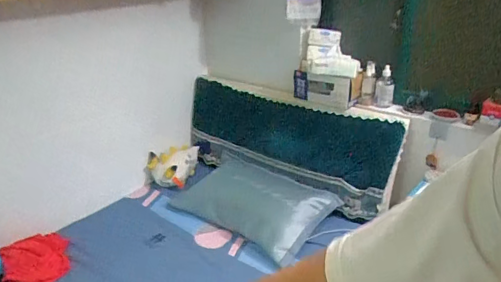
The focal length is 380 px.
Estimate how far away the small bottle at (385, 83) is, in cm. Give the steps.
Endpoints: (387, 64), (382, 107)
Physical span ≈ 19.1 cm
Span in the image = √((387 - 382)² + (107 - 64)²) = 43 px
Distance = focal length · physical span / span in the image = 380 · 19.1 / 43 = 168.8 cm
